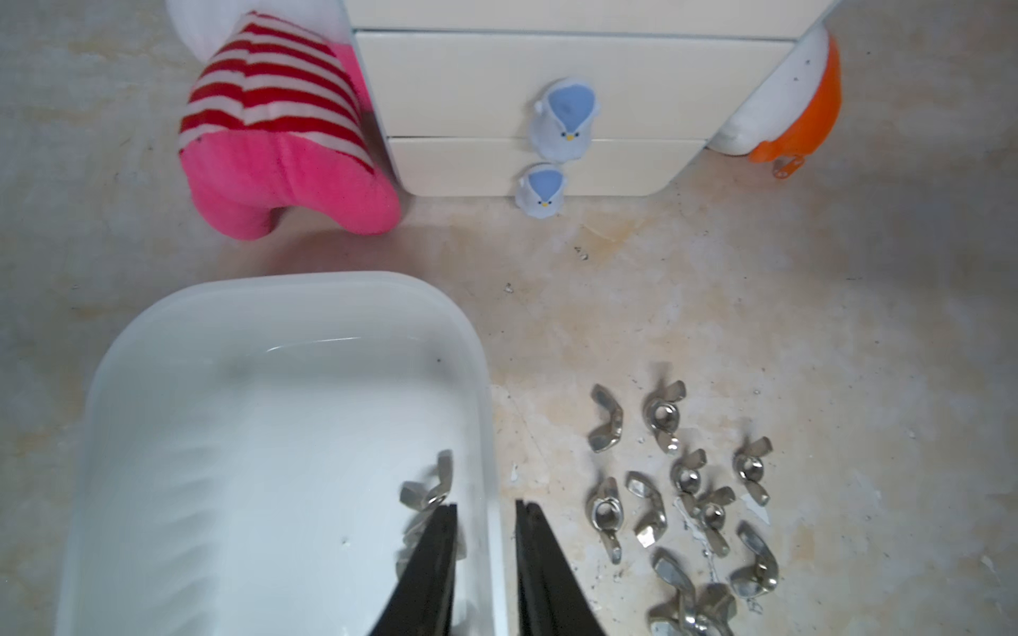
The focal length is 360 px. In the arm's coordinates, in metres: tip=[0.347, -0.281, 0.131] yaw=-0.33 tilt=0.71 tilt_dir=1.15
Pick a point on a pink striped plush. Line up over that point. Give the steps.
Pink striped plush: pixel (276, 149)
Going straight down, the gripper lands at: (481, 462)
Error right in the picture ≈ -0.096 m
Error up in the picture ≈ 0.136 m
Picture right, in the arm's axes = (cos(yaw), sin(yaw)) = (cos(-0.33), sin(-0.33)) = (0.946, -0.324)
Picture up, in the arm's axes = (-sin(yaw), cos(yaw)) = (0.324, 0.946)
Move = error right * picture right + error up * picture up = -0.096 * (0.946, -0.324) + 0.136 * (0.324, 0.946) = (-0.047, 0.160) m
Goal = tip + move = (0.347, -0.281) + (-0.047, 0.160) = (0.300, -0.121) m
Distance to move = sqrt((-0.047)^2 + 0.160^2) = 0.167 m
Lined up before the move (within 0.02 m)? 0.167 >= 0.02, so no
